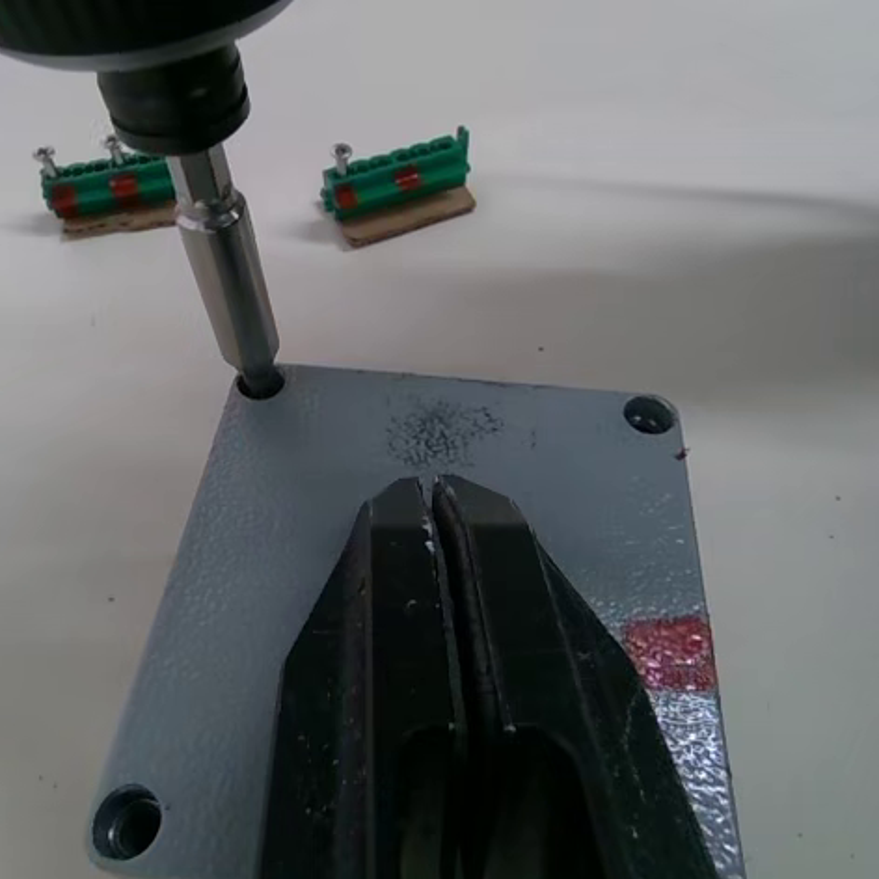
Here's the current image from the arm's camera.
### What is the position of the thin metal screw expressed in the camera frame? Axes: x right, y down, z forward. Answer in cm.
(-10.0, -9.3, 23.2)

